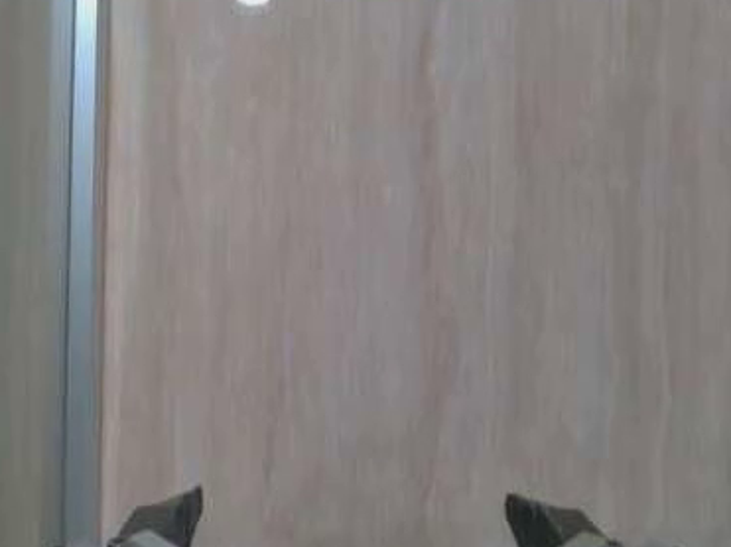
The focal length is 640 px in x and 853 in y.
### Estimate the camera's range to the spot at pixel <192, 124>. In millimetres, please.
715mm

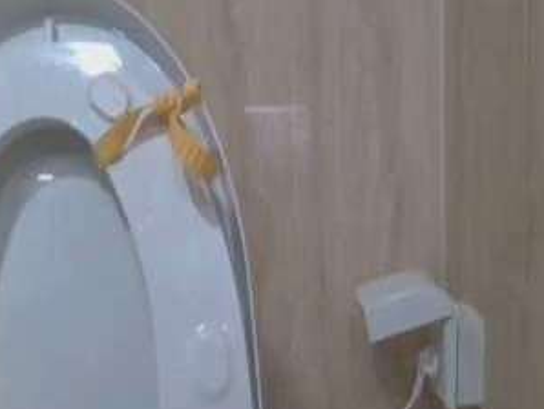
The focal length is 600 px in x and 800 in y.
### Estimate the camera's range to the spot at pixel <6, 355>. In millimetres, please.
568mm

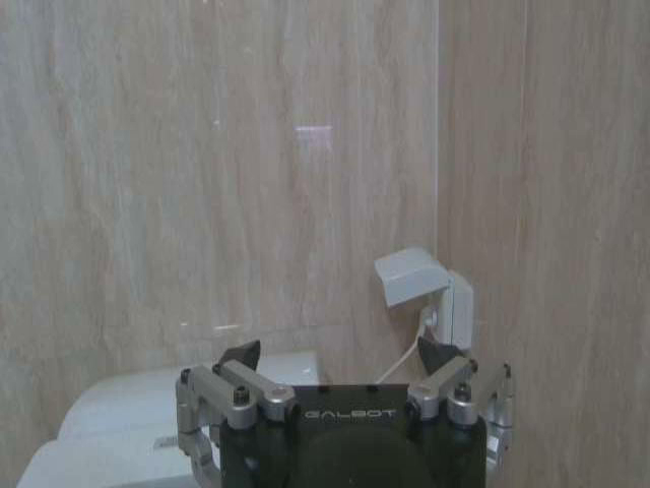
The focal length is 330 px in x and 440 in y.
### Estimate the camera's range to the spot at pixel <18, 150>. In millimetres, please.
598mm

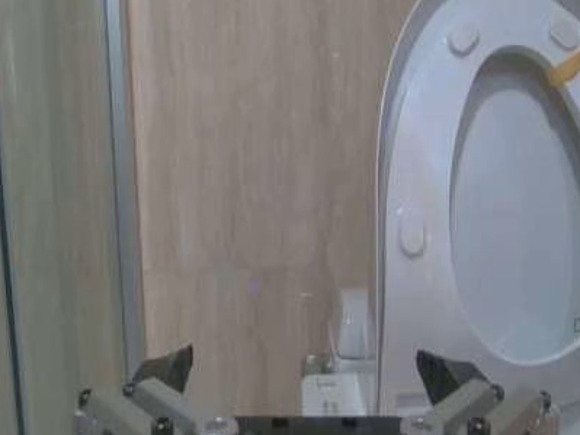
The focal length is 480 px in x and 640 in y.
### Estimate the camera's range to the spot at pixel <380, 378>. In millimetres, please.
592mm

